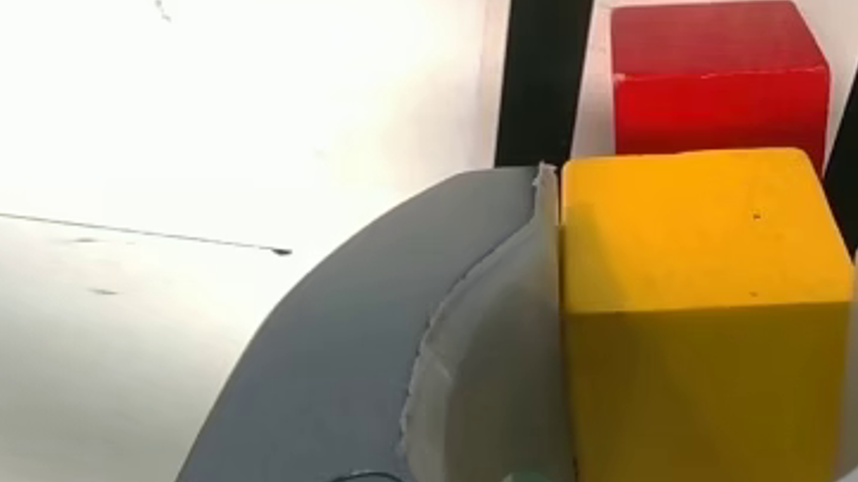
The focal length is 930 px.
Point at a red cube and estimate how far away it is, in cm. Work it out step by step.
Location: (709, 74)
Opposite edges: (614, 86), (828, 86)
Span in the image = 828 - 614 = 214 px
Actual span: about 3.9 cm
Distance = focal length * actual span / span in the image = 930 * 3.9 / 214 = 16.9 cm
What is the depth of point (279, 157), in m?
0.226
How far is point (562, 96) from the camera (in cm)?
21.5
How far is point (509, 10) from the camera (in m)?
0.205
